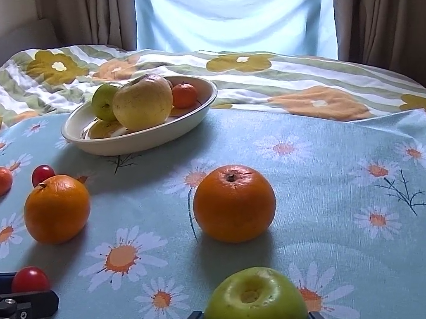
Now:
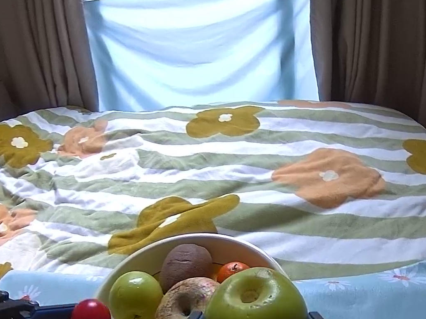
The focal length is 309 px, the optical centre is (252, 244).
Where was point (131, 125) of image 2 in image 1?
[159, 59]
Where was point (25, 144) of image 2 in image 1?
[64, 68]
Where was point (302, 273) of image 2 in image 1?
hidden
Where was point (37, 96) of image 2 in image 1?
[81, 33]
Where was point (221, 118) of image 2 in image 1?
[238, 59]
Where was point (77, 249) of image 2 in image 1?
hidden
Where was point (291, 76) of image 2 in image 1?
[315, 39]
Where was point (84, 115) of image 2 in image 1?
[120, 53]
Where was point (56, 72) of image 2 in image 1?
[100, 14]
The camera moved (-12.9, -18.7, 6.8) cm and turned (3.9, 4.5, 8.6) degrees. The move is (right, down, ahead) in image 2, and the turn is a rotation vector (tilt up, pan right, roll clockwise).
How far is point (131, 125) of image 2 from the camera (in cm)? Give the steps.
Same point in image 1: (159, 59)
Lens distortion: too large to triangulate
Depth ≈ 103.5 cm
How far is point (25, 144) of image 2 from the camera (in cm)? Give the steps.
Same point in image 1: (64, 68)
Lens distortion: too large to triangulate
Depth ≈ 94.7 cm
